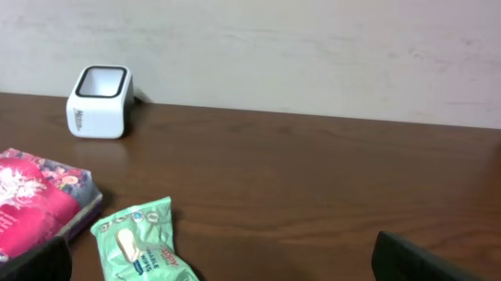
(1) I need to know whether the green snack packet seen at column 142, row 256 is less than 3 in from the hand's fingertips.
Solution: no
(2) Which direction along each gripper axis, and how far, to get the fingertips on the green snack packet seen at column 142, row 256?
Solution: 2.4 in to the left, 4.2 in down, 4.5 in forward
